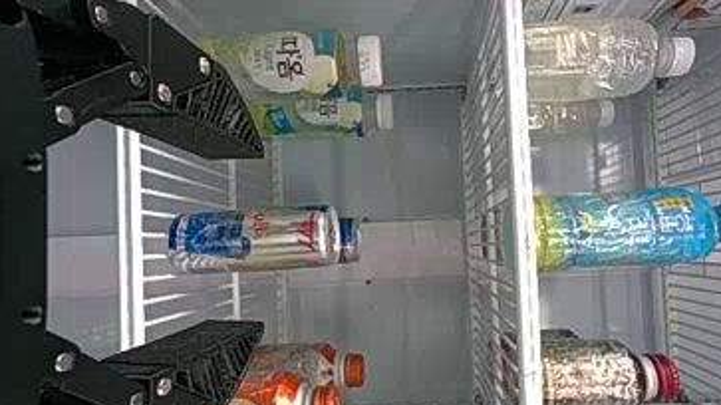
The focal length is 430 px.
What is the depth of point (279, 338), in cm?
63.1
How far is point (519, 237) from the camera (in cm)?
29.3
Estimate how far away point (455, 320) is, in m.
0.64
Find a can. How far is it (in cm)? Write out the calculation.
Position in the image: (273, 237)
Edges: (168, 243), (337, 235)
Size in pixels = √((337 - 168)² + (243 - 235)²) = 169 px
Physical size ≈ 13.6 cm
Distance = focal length × physical size / size in pixels = 430 × 13.6 / 169 = 34.6 cm
